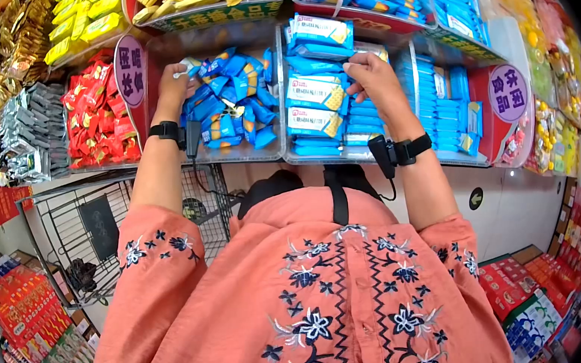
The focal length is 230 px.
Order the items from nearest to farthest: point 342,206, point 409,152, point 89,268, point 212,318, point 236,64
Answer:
point 212,318 → point 409,152 → point 342,206 → point 236,64 → point 89,268

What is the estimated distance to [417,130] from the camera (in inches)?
11.69

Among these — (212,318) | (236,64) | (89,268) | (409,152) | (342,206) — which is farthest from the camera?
(89,268)

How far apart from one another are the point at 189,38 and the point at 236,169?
90.2cm

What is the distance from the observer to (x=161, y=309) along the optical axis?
157 mm

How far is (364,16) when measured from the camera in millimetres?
355

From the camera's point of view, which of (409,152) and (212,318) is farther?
(409,152)

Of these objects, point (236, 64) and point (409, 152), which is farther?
point (236, 64)

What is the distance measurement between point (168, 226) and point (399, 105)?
360mm

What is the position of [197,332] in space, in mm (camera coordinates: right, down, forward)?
(-67, 114, 136)

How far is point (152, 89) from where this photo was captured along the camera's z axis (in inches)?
16.93

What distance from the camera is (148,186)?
0.299 metres

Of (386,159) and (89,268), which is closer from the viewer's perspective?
(386,159)

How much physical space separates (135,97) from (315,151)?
0.387 meters

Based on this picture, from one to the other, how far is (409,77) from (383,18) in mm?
184

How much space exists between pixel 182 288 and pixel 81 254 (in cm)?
87.5

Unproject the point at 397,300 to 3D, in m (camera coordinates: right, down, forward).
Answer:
(0.097, 0.101, 0.167)

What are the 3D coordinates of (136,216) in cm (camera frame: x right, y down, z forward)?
(-20.8, 4.7, 26.0)

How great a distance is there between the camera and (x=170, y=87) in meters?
0.379

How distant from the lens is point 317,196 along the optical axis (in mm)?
380

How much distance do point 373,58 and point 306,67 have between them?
12.2cm

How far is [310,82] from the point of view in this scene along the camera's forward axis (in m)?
0.378

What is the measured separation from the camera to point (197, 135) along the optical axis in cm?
40.0
